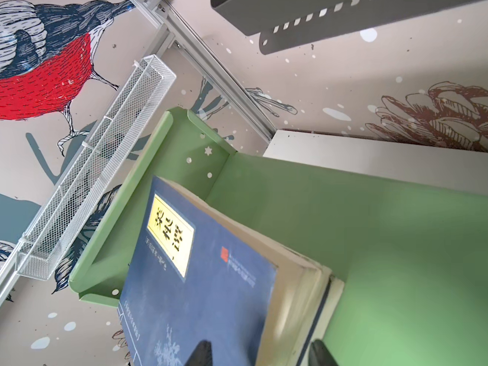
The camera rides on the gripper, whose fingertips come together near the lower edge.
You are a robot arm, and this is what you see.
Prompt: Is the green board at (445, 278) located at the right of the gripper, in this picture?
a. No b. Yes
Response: b. Yes

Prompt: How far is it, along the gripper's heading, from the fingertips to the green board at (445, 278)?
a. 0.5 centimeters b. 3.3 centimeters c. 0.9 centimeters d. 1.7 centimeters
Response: b. 3.3 centimeters

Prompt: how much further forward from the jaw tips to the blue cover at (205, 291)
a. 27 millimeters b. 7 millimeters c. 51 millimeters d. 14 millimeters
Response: c. 51 millimeters

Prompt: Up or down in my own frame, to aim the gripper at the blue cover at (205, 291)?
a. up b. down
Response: b. down

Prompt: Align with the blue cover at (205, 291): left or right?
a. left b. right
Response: a. left

